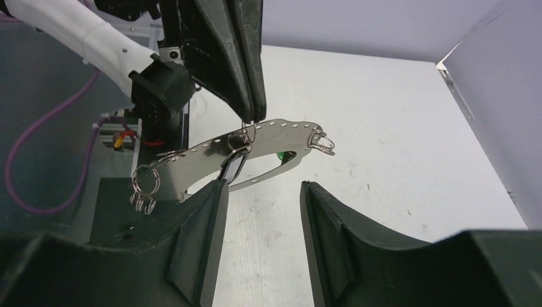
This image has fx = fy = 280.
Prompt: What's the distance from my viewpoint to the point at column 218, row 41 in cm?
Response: 15.5 cm

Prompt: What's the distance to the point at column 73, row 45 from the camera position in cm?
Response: 38.7 cm

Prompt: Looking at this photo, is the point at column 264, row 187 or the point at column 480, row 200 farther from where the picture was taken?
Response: the point at column 480, row 200

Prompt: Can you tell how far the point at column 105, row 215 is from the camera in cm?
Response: 41.7 cm

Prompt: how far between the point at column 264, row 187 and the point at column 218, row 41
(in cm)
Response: 36.9 cm

